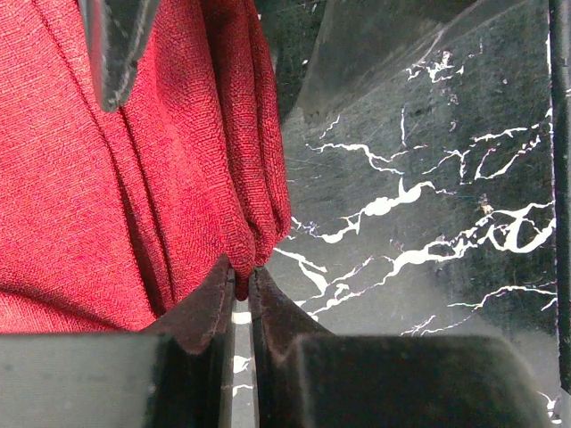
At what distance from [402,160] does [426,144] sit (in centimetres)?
1.3

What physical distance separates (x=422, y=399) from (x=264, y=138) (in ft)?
0.371

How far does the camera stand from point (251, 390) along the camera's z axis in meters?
0.204

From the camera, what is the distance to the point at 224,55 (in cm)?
13.2

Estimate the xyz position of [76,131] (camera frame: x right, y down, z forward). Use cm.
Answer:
(-8.1, -3.2, 14.1)

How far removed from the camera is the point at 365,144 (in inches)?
7.03

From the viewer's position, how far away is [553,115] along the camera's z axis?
196mm

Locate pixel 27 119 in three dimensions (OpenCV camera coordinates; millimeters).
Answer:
(-98, -36, 137)

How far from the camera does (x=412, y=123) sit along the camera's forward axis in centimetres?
18.1

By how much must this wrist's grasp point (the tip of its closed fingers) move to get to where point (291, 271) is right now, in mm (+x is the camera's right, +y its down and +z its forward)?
(19, 9, 40)

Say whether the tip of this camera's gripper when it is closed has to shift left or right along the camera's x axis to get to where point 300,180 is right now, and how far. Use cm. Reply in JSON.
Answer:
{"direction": "right", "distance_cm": 2.3}

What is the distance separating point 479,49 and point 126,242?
0.173 m

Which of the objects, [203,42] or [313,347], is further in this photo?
[203,42]

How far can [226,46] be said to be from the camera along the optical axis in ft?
0.435

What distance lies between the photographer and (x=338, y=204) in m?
0.184

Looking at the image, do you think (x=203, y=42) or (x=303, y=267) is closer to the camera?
(x=203, y=42)

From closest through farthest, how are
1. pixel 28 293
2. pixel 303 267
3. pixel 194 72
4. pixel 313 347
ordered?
pixel 313 347 < pixel 194 72 < pixel 28 293 < pixel 303 267

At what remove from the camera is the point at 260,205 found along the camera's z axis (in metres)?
0.130

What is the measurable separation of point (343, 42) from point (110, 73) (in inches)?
2.94

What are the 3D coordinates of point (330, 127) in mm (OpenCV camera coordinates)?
(19, -38, 173)

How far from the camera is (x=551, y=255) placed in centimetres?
21.8

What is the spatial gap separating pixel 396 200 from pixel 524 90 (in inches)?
2.99

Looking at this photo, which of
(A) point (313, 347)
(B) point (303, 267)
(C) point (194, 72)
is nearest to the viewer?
(A) point (313, 347)

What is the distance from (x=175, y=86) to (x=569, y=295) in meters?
0.240

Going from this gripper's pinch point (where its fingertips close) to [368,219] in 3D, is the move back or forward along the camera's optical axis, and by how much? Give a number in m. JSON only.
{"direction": "forward", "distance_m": 0.041}

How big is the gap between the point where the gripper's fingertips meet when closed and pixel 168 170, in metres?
0.046
